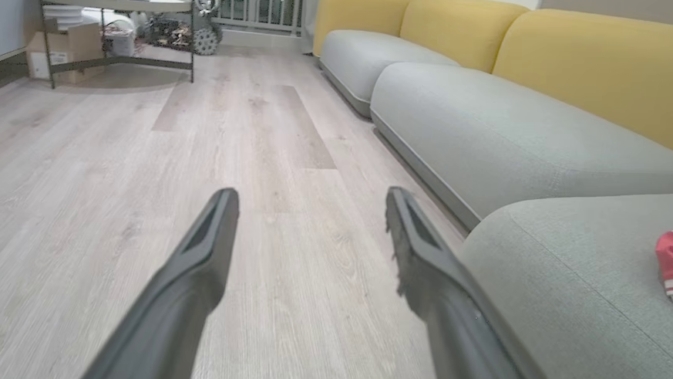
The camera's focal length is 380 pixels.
**Tell me: the spot at (167, 203) or the spot at (75, 124), which is nearer the camera?
A. the spot at (167, 203)
B. the spot at (75, 124)**
A

**Range to the spot at (155, 175)?
A. 119.4 cm
B. 81.9 cm
C. 174.2 cm
D. 56.1 cm**
A

**If I drew a straight line from the spot at (155, 175) to the spot at (167, 203), how long would it be?
A. 7.5 cm
B. 11.7 cm
C. 18.3 cm
D. 4.8 cm**
C

**Depth-wise, the spot at (141, 89) or the spot at (313, 235): which comes first?
A. the spot at (141, 89)
B. the spot at (313, 235)**
B

**Camera-to-spot at (217, 64) range?
A. 450.3 cm
B. 263.9 cm
C. 768.6 cm**
B

**Need depth of the spot at (498, 174) from the camera.
A. 96.7 cm
B. 56.3 cm**
A

